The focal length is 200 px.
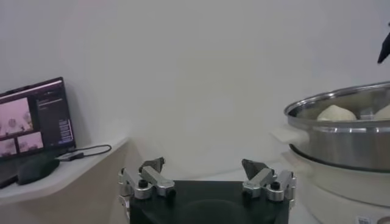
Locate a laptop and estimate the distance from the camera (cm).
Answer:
[36, 116], 67.3 cm

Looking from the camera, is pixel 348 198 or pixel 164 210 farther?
pixel 348 198

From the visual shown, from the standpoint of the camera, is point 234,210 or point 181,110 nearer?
point 234,210

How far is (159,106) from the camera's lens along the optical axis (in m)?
0.685

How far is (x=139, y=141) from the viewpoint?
2.323 feet

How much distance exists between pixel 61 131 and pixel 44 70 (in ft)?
0.738

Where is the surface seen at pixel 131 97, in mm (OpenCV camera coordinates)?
(-219, -52, 686)

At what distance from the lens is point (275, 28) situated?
2.054 ft

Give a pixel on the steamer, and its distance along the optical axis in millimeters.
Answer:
[347,140], 280 millimeters

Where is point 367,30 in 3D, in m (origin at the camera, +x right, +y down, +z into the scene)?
(0.516, -0.247, 0.597)

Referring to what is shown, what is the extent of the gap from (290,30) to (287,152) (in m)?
0.413

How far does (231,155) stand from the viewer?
695 millimetres

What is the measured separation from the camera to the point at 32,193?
37.2cm

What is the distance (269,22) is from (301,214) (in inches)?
21.28

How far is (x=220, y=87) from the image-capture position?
0.663 m

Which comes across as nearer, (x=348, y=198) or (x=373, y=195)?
(x=373, y=195)

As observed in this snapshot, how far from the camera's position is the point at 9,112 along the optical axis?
2.230 feet

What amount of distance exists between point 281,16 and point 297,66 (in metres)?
0.163

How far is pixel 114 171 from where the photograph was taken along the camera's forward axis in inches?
28.82
